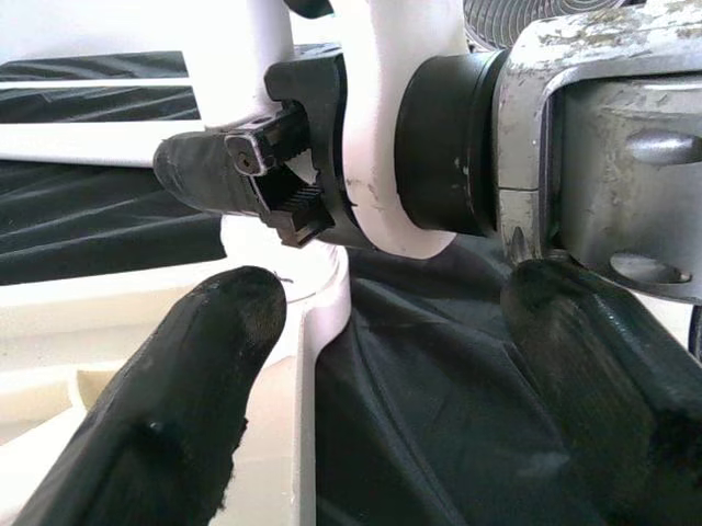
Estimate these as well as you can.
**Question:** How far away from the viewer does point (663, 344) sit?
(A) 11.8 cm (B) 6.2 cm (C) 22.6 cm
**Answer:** (B)

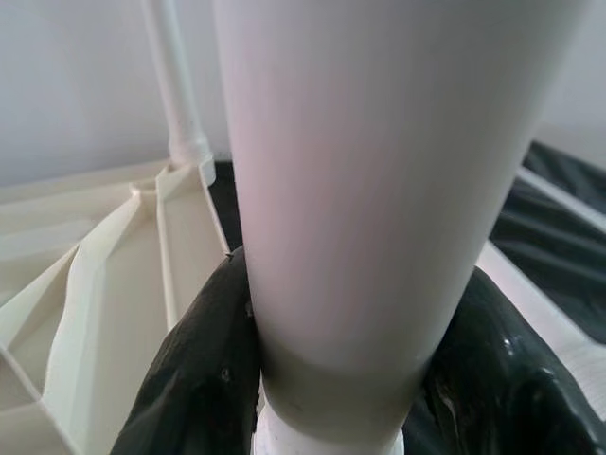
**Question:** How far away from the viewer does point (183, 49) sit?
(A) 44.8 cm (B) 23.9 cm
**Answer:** (A)

